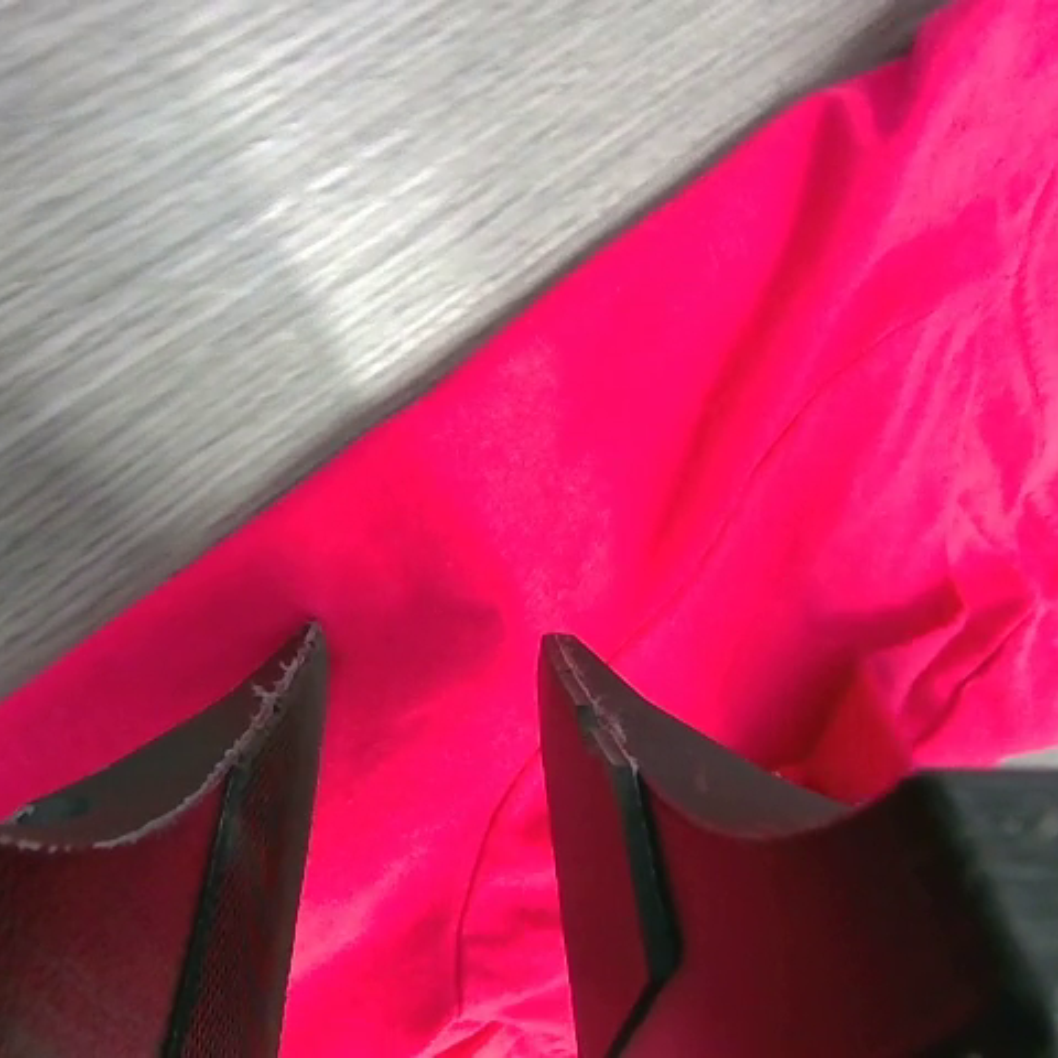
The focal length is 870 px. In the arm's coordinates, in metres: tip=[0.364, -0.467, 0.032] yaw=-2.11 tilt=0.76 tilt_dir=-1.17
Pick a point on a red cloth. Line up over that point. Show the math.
Red cloth: at (765, 457)
Going straight down, the gripper lands at: (419, 627)
Error right in the picture ~ 0.079 m
Error up in the picture ~ 0.024 m
Picture right, in the arm's axes = (cos(yaw), sin(yaw)) = (cos(-2.11), sin(-2.11)) = (-0.513, -0.858)
Picture up, in the arm's axes = (-sin(yaw), cos(yaw)) = (0.858, -0.513)
Move = error right * picture right + error up * picture up = 0.079 * (-0.513, -0.858) + 0.024 * (0.858, -0.513) = (-0.020, -0.080) m
Target = tip + move = (0.364, -0.467) + (-0.020, -0.080) = (0.344, -0.547) m
Length of the move = sqrt((-0.020)**2 + (-0.080)**2) = 0.082 m
Lined up before the move (within 0.02 m)? 0.082 >= 0.02, so no
